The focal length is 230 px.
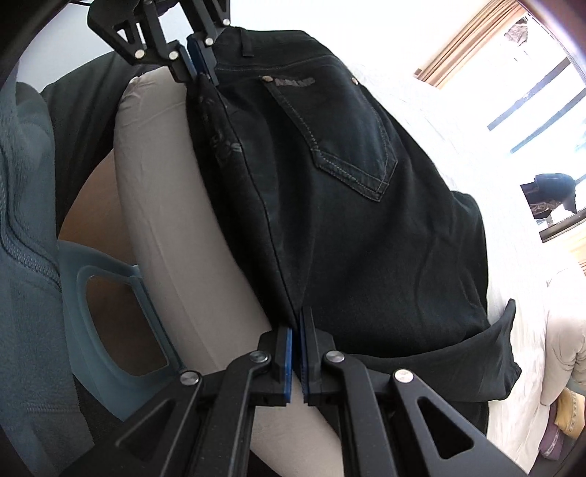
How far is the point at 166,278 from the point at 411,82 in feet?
1.979

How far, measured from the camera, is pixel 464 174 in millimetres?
302

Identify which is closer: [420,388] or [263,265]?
[420,388]

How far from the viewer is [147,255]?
110 millimetres

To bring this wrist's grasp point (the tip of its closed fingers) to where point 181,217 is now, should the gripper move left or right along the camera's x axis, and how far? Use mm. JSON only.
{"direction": "left", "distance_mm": 67}

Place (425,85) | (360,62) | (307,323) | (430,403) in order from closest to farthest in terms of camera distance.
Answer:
(430,403), (307,323), (360,62), (425,85)

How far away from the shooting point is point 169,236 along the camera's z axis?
115 mm

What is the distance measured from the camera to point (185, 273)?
0.115 meters

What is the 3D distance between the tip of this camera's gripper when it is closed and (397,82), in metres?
0.478

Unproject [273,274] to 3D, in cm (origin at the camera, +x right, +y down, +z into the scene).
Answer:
(-1.1, 1.1, 11.6)

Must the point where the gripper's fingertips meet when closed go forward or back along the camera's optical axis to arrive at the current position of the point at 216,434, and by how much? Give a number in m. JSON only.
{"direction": "back", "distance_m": 0.087}

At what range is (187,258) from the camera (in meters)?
0.116

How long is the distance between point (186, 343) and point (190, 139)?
13.3 centimetres

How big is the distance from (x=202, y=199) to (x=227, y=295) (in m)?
0.058

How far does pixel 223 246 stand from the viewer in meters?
0.123

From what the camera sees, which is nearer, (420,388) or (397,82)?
(420,388)

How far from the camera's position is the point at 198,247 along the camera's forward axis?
0.119 m

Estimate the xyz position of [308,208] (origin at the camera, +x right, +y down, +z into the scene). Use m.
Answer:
(0.009, -0.027, 0.138)

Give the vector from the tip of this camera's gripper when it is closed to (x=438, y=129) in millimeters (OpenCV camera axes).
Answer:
(274, -270, 189)

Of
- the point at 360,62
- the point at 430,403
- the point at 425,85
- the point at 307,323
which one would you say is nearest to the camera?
the point at 430,403

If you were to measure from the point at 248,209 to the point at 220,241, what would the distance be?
25 millimetres

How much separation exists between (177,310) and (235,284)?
0.037 meters

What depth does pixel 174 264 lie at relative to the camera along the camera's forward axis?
0.374 ft

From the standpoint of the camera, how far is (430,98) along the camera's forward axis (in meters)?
0.389

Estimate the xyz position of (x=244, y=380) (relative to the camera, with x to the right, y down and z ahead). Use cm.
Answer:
(-1.8, 4.5, 6.9)

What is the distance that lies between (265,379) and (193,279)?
6.8 cm

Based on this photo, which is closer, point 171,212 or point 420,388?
point 420,388
